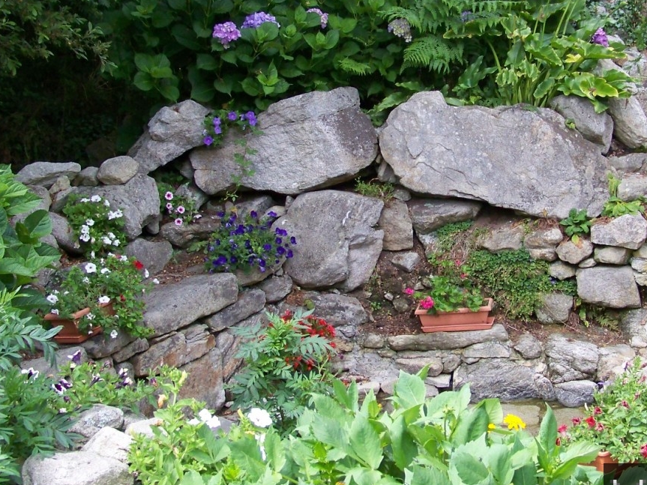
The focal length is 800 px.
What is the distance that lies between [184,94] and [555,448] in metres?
4.45

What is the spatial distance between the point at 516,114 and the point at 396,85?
2.87 feet

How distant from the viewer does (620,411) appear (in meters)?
3.49

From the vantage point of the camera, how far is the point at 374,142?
5.60 m

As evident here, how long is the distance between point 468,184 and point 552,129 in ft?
2.37

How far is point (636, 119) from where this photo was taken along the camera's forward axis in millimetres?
5586

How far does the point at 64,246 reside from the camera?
15.9 feet

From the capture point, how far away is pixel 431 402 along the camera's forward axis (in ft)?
7.19

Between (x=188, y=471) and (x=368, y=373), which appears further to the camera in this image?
(x=368, y=373)

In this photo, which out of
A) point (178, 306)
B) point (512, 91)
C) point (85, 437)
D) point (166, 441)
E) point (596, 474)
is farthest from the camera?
point (512, 91)

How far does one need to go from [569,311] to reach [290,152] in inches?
87.2

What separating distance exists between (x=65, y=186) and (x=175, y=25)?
4.43 feet

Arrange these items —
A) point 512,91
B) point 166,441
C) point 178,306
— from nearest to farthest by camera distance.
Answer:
1. point 166,441
2. point 178,306
3. point 512,91

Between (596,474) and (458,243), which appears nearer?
(596,474)

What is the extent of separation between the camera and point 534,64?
549cm

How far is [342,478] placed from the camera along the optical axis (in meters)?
2.06

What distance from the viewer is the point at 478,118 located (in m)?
5.55

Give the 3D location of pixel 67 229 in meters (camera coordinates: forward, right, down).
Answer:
(4.79, -1.48, -0.08)

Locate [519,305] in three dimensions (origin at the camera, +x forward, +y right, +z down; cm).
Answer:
(546, 135, 43)

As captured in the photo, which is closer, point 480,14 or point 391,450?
point 391,450

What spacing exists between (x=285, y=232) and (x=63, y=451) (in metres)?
2.88

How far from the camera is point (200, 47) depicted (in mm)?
5504

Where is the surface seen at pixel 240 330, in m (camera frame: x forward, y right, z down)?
(4.36, -0.44, 0.47)
